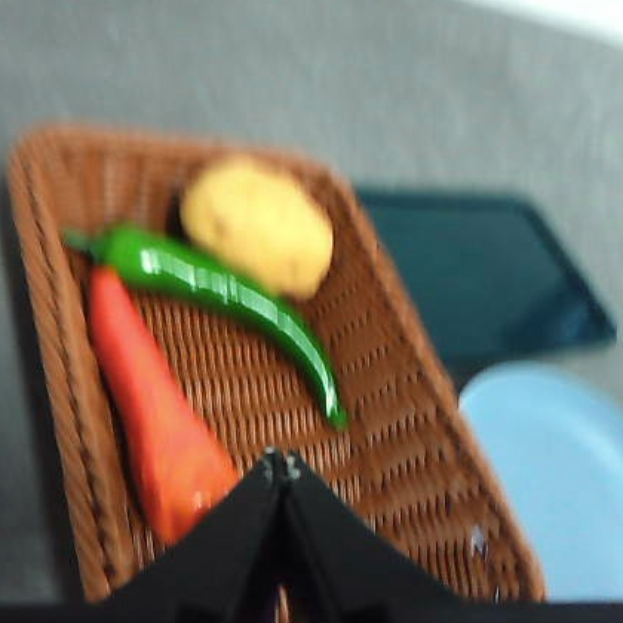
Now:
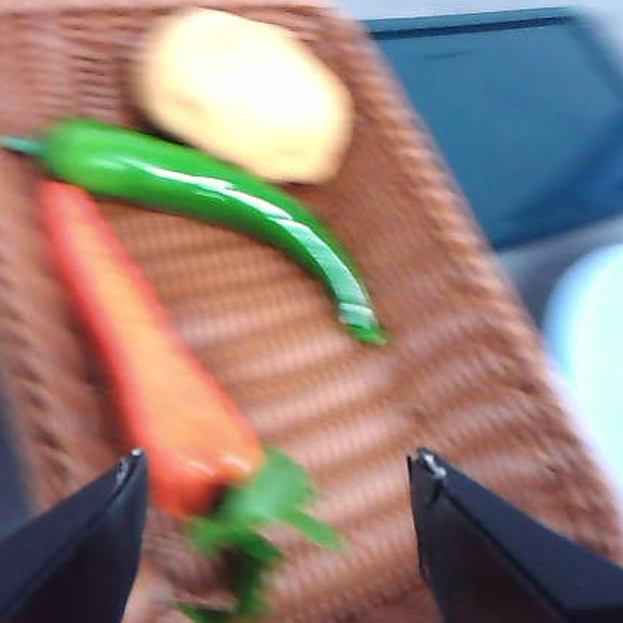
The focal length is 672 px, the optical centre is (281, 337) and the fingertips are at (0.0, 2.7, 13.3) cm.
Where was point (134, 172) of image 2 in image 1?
[165, 270]
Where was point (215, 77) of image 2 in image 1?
[240, 211]
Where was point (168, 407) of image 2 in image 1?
[172, 447]
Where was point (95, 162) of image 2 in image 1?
[135, 259]
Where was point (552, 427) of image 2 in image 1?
[484, 503]
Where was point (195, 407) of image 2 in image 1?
[192, 450]
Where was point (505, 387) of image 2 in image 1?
[447, 469]
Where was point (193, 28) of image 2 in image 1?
[228, 176]
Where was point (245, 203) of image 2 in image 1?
[249, 304]
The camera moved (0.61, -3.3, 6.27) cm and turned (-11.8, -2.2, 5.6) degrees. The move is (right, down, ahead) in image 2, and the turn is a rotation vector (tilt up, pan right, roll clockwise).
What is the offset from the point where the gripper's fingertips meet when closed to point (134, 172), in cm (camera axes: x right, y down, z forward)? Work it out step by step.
Same point in image 1: (165, 270)
Lens distortion: small
Without the rotation = (165, 270) rotated by (11.8, 2.2, -5.6) degrees = (174, 137)
Shift in x = 174 - 134 = 40 px
Pixels from centre = 174 - 281 = -107 px
Depth = (focal length * move right - pixels from centre * move ahead) / shift = (672 * 0.61 - (-107) * 6.27) / 40 = (409.92 - (-670.89)) / 40 = 1080.81 / 40 = 27.0 cm
Right of the camera = (x - centre x) * depth / focal length = (134 - 281) * 27.0 / 672 = -5.9 cm
Down from the camera = (y - centre y) * depth / focal length = (172 - 337) * 27.0 / 672 = -6.6 cm
From the fingertips = (right, down, depth) - fingertips = (-5.9, -6.6, 27.0) - (0.0, 2.7, 13.3) = (-5.9, -9.3, 13.7) cm
Between the fingers? no
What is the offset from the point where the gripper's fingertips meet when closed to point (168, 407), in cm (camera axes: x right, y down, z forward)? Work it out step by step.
Same point in image 1: (172, 447)
Lens distortion: small
Without the rotation = (172, 447) rotated by (11.8, 2.2, -5.6) degrees = (204, 316)
Shift in y = 316 - 407 = -91 px
Pixels from centre = 316 - 337 = -21 px
Depth = (focal length * move down - pixels from centre * move ahead) / shift = (672 * (-3.3) - (-21) * 6.27) / (-91) = (-2217.6 - (-131.67)) / (-91) = -2085.93 / (-91) = 22.9 cm
Right of the camera = (x - centre x) * depth / focal length = (168 - 281) * 22.9 / 672 = -3.9 cm
Down from the camera = (y - centre y) * depth / focal length = (407 - 337) * 22.9 / 672 = 2.4 cm
From the fingertips = (right, down, depth) - fingertips = (-3.9, 2.4, 22.9) - (0.0, 2.7, 13.3) = (-3.9, -0.3, 9.6) cm
Between the fingers? no
